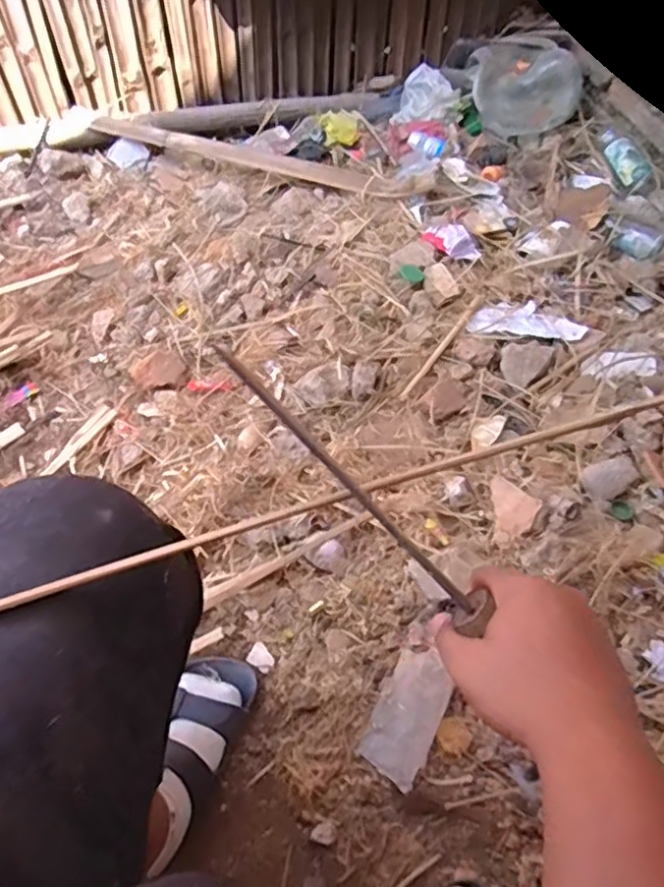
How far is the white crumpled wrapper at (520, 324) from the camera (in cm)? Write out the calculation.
Edge pixels: (470, 319), (588, 329)
Actual span ≈ 19.6 cm
Span in pixels = √((588 - 470)² + (329 - 319)²) = 118 px
Focal length ≈ 640 px
Depth = focal length · actual span / span in pixels = 640 · 19.6 / 118 = 106.3 cm
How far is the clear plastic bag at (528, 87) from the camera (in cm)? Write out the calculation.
Edge pixels: (471, 87), (582, 87)
Actual span ≈ 23.9 cm
Span in pixels = 582 - 471 = 111 px
Depth = focal length · actual span / span in pixels = 640 · 23.9 / 111 = 137.8 cm
